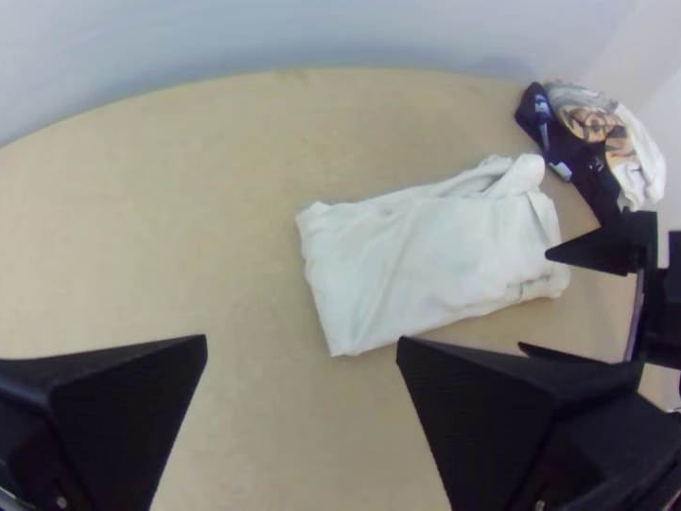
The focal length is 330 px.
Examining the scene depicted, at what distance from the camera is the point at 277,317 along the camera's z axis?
0.903ft

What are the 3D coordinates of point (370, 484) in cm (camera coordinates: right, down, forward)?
(3.3, 20.5, 24.1)

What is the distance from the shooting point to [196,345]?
0.09 meters

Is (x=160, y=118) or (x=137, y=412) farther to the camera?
(x=160, y=118)

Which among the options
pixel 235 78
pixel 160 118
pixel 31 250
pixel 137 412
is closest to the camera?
pixel 137 412

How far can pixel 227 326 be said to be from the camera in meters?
0.26

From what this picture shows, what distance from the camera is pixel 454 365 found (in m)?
0.08

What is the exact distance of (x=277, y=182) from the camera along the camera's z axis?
0.32 meters

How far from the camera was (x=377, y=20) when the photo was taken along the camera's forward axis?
1.264 ft

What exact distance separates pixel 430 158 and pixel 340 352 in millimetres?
259

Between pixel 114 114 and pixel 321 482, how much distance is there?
1.530 feet

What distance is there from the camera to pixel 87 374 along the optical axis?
4.4cm

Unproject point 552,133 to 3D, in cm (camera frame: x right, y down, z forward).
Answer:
(34.2, -19.0, 41.1)

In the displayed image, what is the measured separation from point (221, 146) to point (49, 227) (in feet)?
0.71

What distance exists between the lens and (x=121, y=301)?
0.24m

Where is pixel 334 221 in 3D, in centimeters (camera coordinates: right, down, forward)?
(-0.5, -3.0, 28.8)

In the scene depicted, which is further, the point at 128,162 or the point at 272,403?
the point at 128,162

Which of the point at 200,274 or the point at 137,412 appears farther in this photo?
the point at 200,274

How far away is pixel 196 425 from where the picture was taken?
8.90 inches

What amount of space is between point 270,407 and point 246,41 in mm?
425

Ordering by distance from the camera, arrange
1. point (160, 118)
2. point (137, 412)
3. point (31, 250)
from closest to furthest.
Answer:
point (137, 412), point (31, 250), point (160, 118)

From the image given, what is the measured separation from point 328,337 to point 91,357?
0.717ft

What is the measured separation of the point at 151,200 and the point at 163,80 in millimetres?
193
